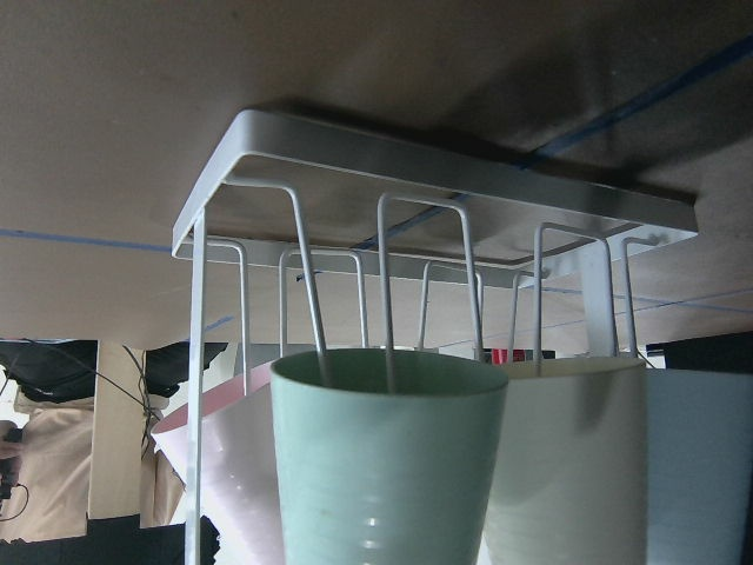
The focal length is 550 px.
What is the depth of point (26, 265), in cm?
32.5
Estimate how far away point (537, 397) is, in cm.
18.7
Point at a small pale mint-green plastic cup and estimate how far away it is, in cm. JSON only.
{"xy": [385, 473], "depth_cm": 14.4}
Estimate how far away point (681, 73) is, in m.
0.16
